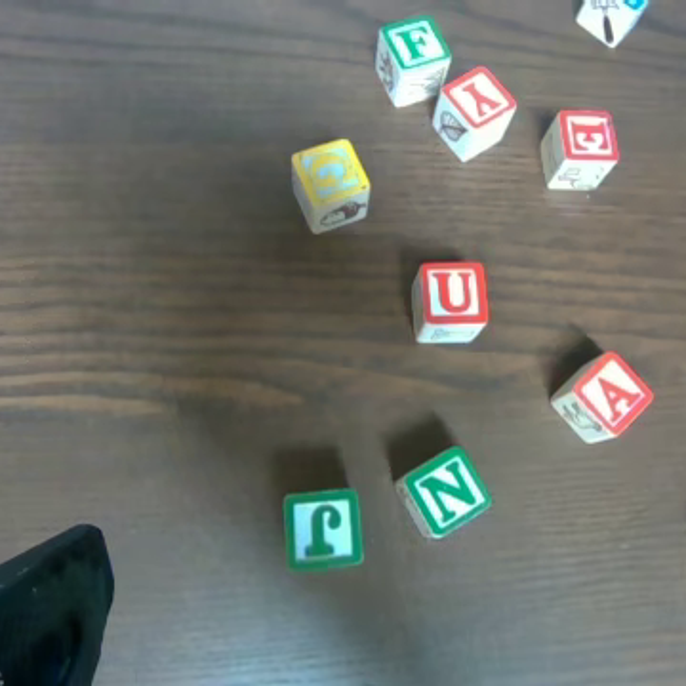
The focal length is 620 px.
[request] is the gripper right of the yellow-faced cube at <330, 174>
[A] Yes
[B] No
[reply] [A]
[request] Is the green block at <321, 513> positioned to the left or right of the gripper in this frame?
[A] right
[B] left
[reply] [B]
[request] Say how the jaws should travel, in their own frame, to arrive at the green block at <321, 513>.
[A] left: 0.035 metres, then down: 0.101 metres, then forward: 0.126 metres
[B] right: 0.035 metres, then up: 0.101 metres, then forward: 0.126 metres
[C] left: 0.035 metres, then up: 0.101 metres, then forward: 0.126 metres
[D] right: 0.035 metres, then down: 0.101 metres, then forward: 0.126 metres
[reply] [A]
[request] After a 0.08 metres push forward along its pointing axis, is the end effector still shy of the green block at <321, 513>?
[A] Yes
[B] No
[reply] [A]
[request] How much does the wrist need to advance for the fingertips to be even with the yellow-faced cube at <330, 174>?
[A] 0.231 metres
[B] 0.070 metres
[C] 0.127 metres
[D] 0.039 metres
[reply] [A]
